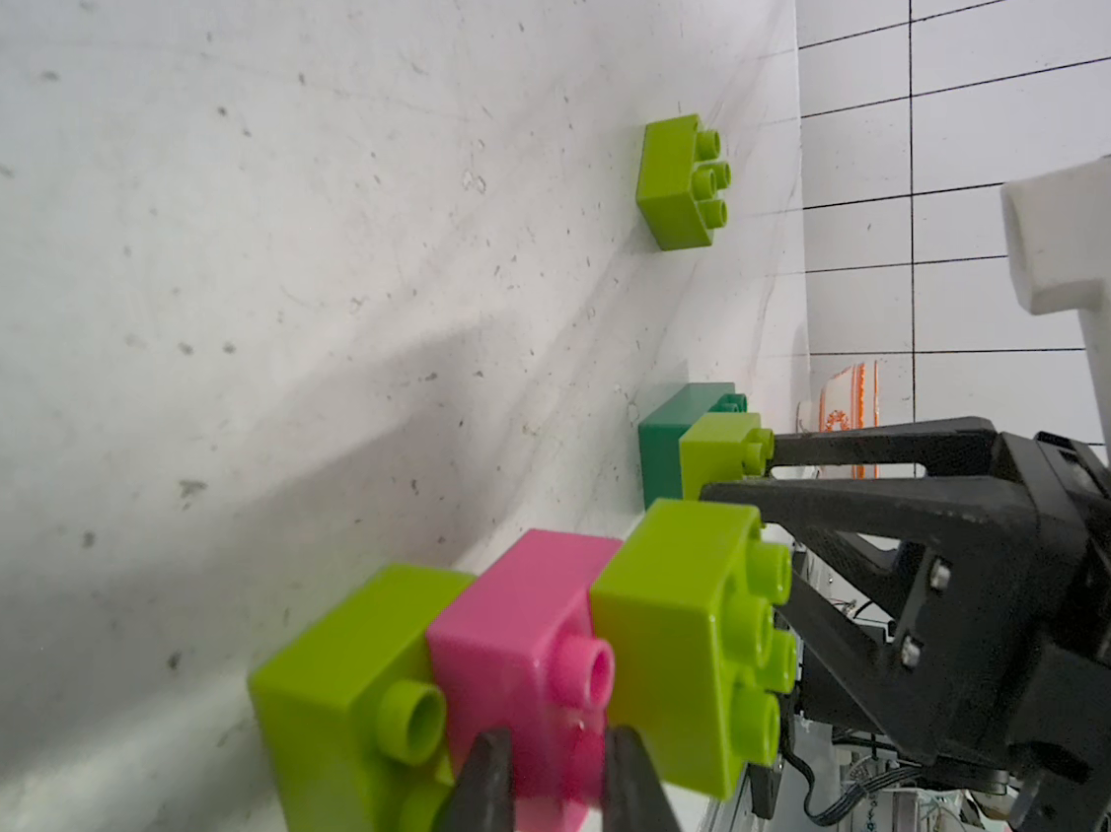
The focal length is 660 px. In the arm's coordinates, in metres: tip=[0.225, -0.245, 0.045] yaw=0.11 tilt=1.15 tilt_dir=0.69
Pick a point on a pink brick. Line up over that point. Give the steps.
Pink brick: at (524, 657)
Where the gripper would land: (529, 754)
Offset right in the image ≈ -0.007 m
Offset up in the image ≈ 0.015 m
Image right, in the arm's axes = (cos(yaw), sin(yaw)) = (cos(0.11), sin(0.11)) = (0.994, 0.110)
Image up, in the arm's axes = (-sin(yaw), cos(yaw)) = (-0.110, 0.994)
Move = offset right × image right + offset up × image up = -0.007 × (0.994, 0.110) + 0.015 × (-0.110, 0.994) = (-0.009, 0.014) m
New position = tip + move = (0.225, -0.245) + (-0.009, 0.014) = (0.216, -0.231) m
Distance to move = √((-0.009)² + 0.014²) = 0.017 m
Lined up before the move (within 0.02 m)? 0.017 < 0.02, so yes
